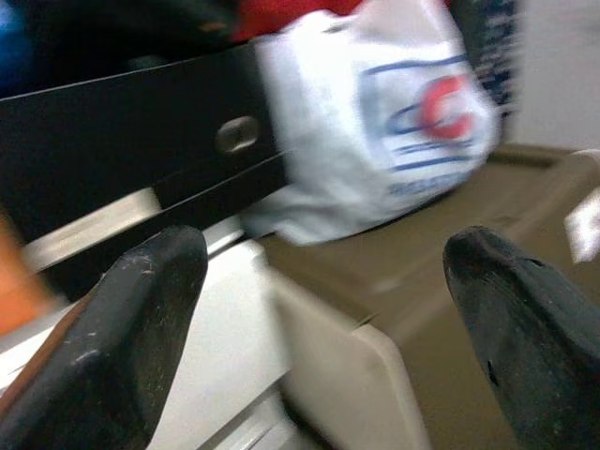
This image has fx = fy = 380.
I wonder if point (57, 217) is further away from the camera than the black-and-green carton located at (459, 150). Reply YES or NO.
Not found.
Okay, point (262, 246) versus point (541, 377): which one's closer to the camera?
point (541, 377)
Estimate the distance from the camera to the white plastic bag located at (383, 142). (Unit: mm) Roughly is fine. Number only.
366
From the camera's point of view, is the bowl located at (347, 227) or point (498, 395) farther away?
Not in this picture.
